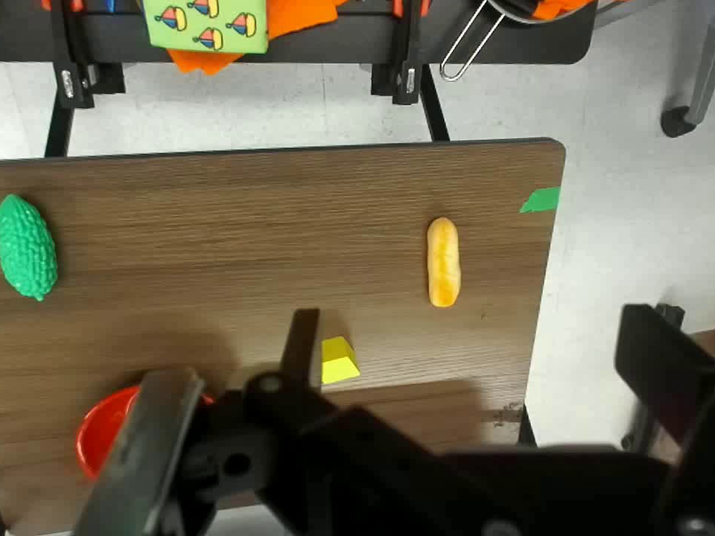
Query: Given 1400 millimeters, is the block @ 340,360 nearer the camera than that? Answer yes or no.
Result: yes
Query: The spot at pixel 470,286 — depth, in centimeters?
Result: ~60.0 centimeters
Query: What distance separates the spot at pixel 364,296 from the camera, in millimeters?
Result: ~587 millimeters
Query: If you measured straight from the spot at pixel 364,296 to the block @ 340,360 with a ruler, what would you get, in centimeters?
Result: ~7.3 centimeters
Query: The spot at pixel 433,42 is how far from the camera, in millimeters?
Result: ~515 millimeters
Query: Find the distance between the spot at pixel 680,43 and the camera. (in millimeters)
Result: ~1190 millimeters
